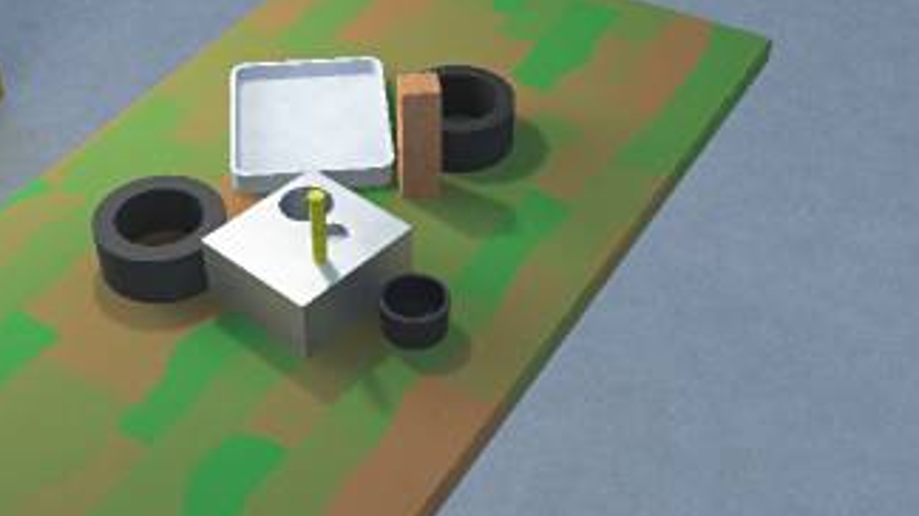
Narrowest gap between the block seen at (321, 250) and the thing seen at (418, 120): 0.07 m
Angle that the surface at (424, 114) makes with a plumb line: 0°
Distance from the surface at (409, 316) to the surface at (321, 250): 0.10 m
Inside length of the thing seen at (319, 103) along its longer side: 0.17 m
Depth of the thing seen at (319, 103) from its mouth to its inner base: 0.02 m
